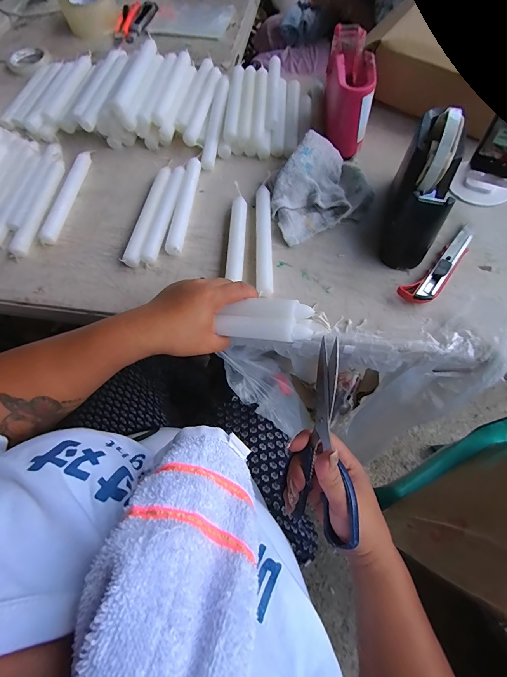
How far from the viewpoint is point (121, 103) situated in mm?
495

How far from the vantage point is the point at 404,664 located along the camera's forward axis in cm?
24.1

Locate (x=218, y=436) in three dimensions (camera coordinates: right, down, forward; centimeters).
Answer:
(-2.9, 8.1, 25.2)

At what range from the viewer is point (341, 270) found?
421 millimetres

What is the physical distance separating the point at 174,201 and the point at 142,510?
431 millimetres

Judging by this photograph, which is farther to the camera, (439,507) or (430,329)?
(439,507)

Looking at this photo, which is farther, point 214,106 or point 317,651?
point 214,106

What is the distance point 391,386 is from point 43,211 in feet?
1.929

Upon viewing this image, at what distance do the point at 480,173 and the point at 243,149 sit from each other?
0.356 metres

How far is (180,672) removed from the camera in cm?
12.3

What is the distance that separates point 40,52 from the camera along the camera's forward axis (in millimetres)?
700

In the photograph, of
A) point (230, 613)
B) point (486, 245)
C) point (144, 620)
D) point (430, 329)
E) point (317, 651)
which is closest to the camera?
point (144, 620)

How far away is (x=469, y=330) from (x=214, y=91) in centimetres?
58.4

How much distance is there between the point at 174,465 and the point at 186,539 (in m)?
0.053

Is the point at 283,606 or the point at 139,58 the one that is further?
the point at 139,58

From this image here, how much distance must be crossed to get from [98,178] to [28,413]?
1.395 ft

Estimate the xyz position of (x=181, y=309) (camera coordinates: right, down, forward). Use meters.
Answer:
(-0.071, -0.028, 0.301)

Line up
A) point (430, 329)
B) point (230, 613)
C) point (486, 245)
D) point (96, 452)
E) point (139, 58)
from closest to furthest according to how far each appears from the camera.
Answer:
1. point (230, 613)
2. point (96, 452)
3. point (430, 329)
4. point (486, 245)
5. point (139, 58)

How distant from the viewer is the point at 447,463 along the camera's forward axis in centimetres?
60.6

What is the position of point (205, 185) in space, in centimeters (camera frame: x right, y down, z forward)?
(-8.0, -25.4, 51.1)

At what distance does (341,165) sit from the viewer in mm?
482

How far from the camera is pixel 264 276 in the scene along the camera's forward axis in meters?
0.407

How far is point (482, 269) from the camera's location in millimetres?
410
